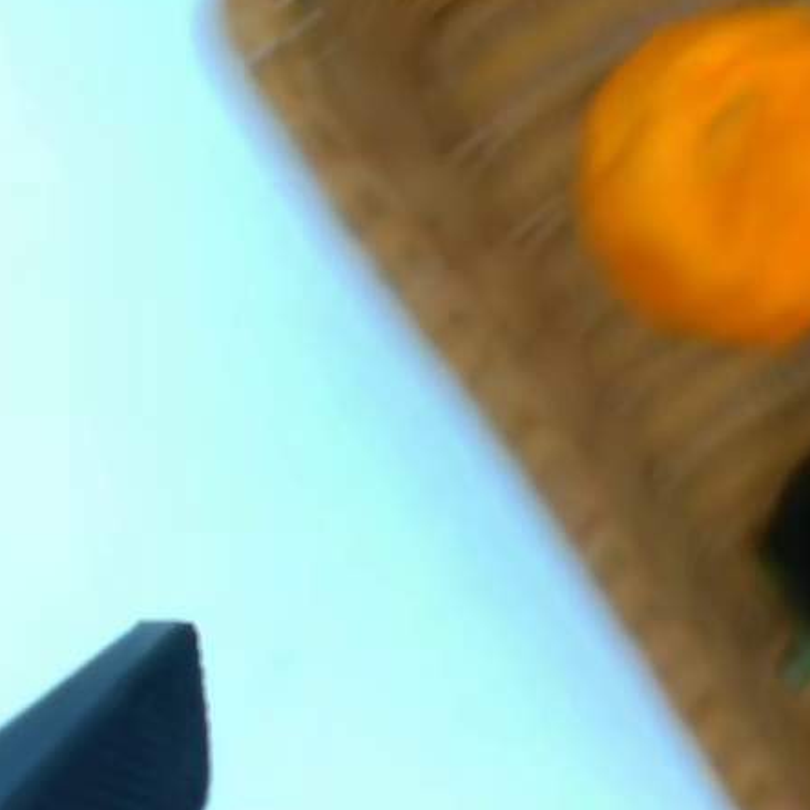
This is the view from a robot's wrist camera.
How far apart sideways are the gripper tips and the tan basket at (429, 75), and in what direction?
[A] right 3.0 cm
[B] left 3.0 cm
B

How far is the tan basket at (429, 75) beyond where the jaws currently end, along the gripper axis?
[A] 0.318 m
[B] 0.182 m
B

